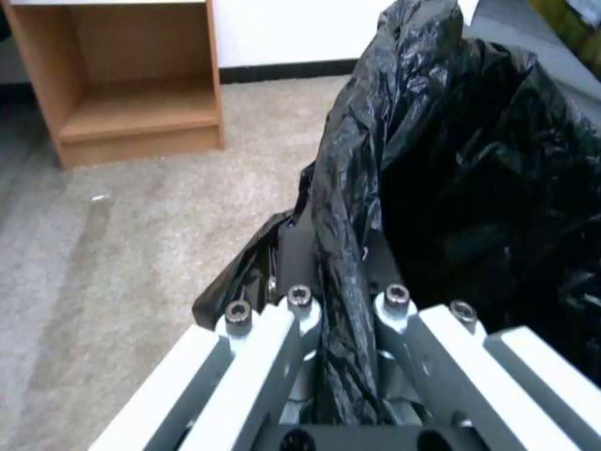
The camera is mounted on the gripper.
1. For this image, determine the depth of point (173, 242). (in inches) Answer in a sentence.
The range from the camera to point (173, 242) is 24.0 in.
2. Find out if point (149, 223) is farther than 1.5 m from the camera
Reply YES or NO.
NO
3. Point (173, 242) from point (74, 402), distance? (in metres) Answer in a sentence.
Point (173, 242) and point (74, 402) are 0.260 m apart.
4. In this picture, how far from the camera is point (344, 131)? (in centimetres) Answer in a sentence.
The camera sees point (344, 131) at a depth of 11.7 cm.
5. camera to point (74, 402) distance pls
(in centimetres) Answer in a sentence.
Point (74, 402) sits 40.7 cm from the camera.
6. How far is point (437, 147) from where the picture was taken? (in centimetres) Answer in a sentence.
In camera coordinates, point (437, 147) has a depth of 17.1 cm.
